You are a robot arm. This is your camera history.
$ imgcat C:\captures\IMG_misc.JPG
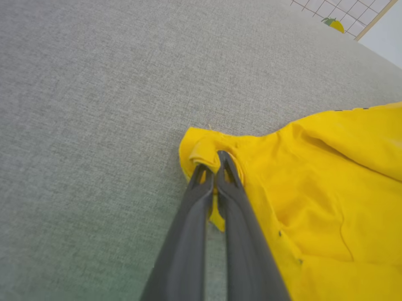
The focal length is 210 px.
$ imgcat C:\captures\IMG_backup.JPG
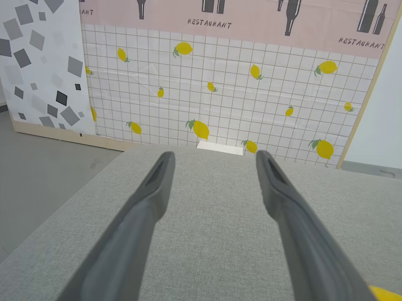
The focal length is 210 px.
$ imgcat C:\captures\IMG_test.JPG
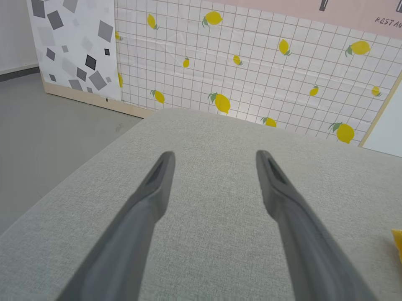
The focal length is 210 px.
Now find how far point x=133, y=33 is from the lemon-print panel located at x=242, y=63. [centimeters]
52.8 centimeters
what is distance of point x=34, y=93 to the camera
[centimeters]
135.2 centimeters
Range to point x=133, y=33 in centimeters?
93.9 centimeters
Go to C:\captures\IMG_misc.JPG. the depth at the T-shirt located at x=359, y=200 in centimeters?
15.9 centimeters
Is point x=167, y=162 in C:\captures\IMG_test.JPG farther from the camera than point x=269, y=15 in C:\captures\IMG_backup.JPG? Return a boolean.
false
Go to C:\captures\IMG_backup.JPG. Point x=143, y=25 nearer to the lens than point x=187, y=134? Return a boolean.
true
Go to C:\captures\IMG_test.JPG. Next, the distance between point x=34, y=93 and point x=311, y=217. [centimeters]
177.2 centimeters
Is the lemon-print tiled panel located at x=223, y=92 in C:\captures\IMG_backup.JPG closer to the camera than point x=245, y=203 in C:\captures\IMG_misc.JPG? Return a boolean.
false
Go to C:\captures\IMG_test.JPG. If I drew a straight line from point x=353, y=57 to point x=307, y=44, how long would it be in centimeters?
18.7 centimeters
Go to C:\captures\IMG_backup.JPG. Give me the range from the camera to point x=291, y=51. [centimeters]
77.5 centimeters
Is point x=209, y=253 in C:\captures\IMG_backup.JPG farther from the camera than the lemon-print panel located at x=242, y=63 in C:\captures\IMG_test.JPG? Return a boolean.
false
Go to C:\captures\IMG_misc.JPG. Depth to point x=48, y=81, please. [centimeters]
12.7 centimeters
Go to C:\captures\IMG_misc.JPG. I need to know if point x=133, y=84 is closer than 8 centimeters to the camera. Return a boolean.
false
